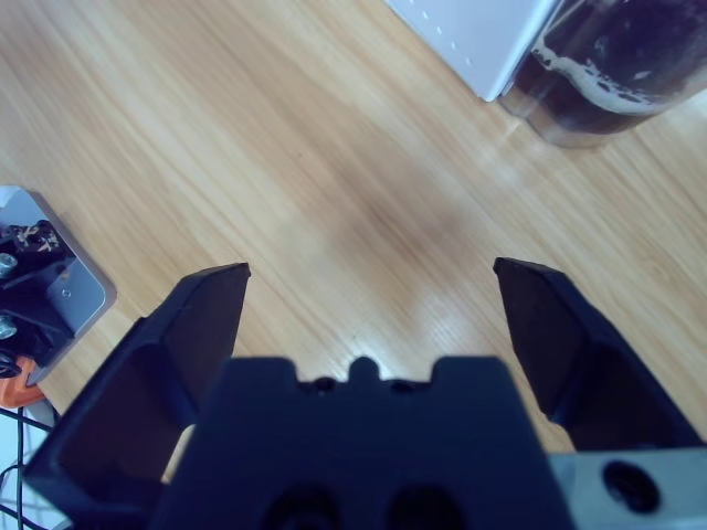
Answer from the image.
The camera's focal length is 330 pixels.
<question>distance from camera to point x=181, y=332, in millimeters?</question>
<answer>About 79 mm from the camera.</answer>
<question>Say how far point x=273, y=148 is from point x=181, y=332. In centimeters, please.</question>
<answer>It comes to 17.2 cm.</answer>
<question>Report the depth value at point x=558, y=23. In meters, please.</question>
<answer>The camera is 0.129 m from point x=558, y=23.</answer>
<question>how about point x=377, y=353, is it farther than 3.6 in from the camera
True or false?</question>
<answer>True</answer>
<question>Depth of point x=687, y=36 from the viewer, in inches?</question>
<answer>It's 3.8 in away.</answer>
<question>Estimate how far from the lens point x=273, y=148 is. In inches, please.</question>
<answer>I'd say 8.6 in.</answer>
